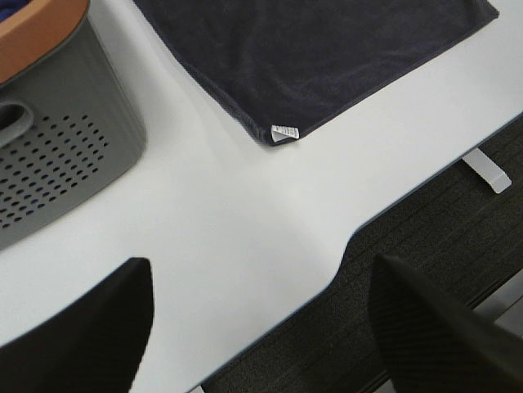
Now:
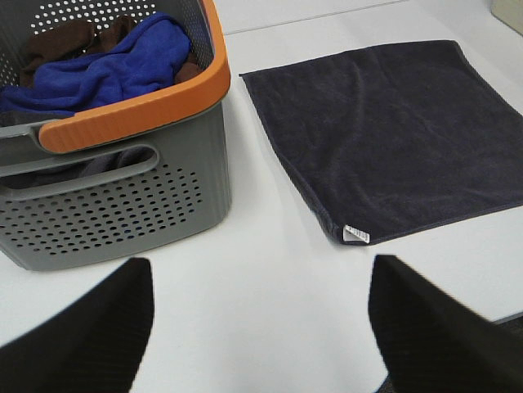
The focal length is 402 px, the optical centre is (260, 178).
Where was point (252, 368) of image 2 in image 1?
[215, 293]
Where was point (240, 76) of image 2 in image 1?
out of view
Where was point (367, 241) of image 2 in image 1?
[296, 136]
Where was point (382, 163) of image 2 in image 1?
[294, 45]
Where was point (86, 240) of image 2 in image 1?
out of view
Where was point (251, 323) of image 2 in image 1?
[202, 251]
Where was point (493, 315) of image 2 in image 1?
[427, 174]
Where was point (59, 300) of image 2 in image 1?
out of view
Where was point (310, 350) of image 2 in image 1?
[267, 258]
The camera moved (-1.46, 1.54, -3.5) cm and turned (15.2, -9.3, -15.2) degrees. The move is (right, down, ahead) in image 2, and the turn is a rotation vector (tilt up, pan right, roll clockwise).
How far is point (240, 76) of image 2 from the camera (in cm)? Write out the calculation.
Same point in image 1: out of view, so can't triangulate
Depth: about 62.7 cm
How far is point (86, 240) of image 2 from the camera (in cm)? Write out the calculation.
Same point in image 1: out of view, so can't triangulate
Depth: about 37.7 cm
